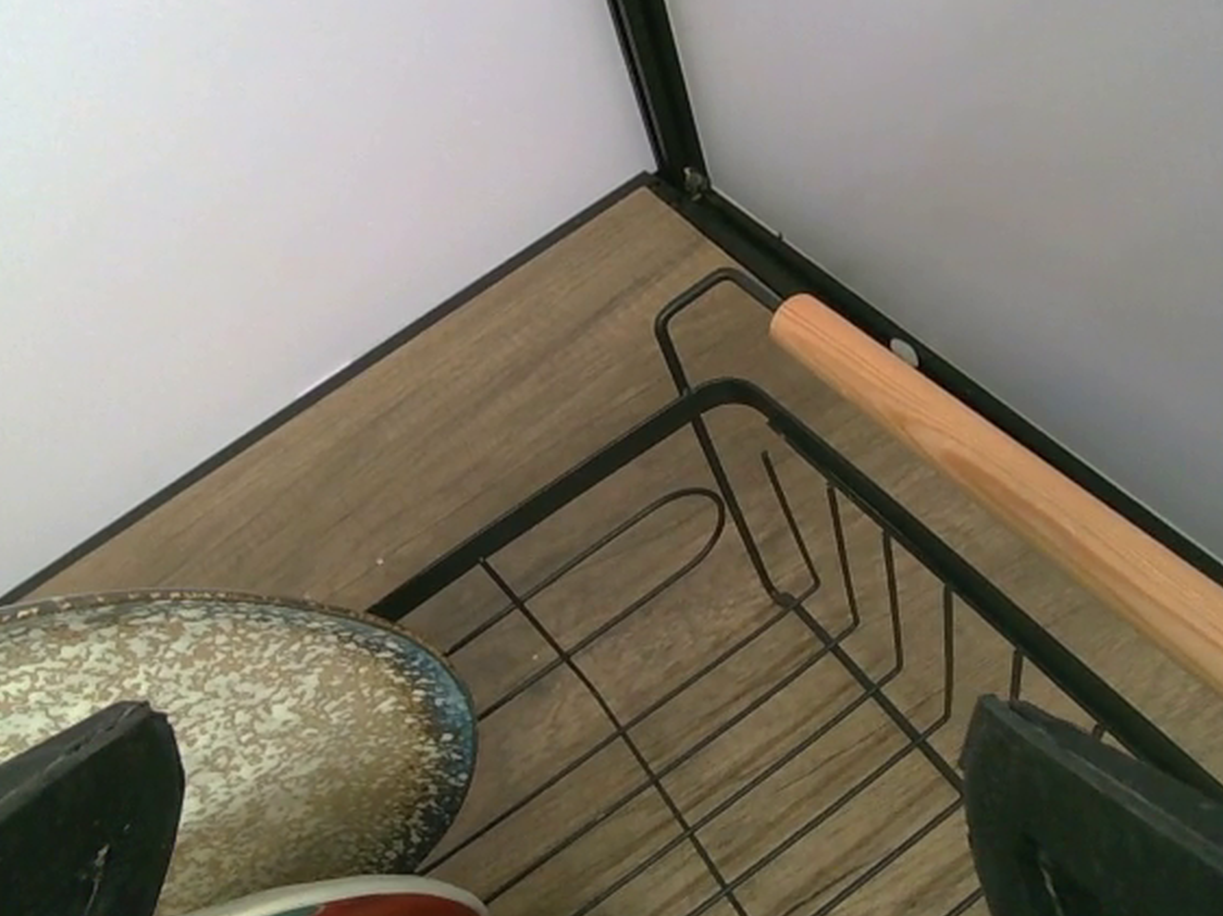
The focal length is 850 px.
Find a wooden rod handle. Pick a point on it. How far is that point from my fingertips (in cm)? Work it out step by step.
Where the fingertips would meet: pixel (569, 755), depth ≈ 9.5 cm
Wooden rod handle: pixel (1171, 601), depth ≈ 18.2 cm
Ahead = object depth - fingertip depth = 18.2 - 9.5 = 8.7 cm
Right of the fingertips ≈ 13.2 cm
Down from the fingertips ≈ -0.1 cm
Straight-line distance = sqrt(ahead^2 + right^2 + down^2) = sqrt(8.7^2 + 13.2^2 + (-0.1)^2) = 15.8 cm
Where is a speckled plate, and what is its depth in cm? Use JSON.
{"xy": [325, 729], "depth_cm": 30.6}
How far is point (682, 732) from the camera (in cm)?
39.9
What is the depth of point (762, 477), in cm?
46.1
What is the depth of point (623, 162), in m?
0.678
